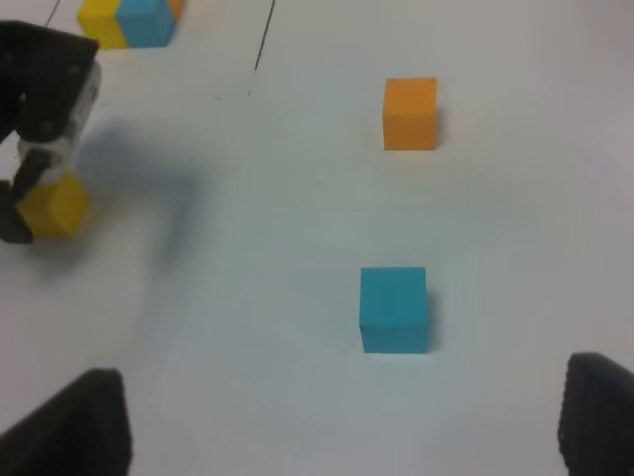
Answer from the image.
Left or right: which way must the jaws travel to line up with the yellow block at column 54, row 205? left
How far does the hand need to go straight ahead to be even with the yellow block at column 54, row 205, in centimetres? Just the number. 32.5
